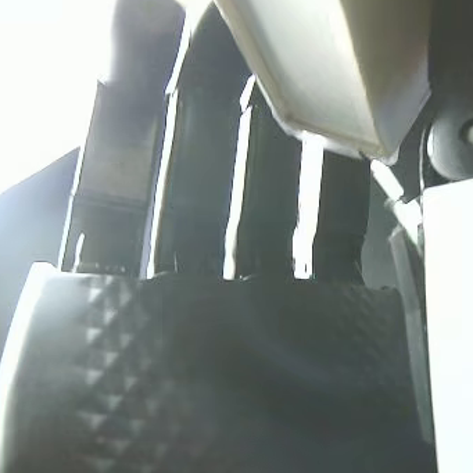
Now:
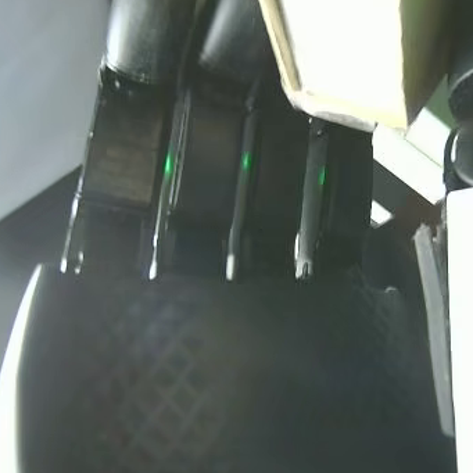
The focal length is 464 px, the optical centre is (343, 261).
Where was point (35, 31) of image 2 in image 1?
out of view
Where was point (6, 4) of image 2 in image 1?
out of view
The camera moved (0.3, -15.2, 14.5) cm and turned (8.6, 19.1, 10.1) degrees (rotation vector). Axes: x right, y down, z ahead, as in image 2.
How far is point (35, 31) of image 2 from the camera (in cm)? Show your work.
In image 1: out of view, so can't triangulate
Depth ≈ 37.0 cm
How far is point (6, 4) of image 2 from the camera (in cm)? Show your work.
In image 1: out of view, so can't triangulate
Depth ≈ 32.7 cm
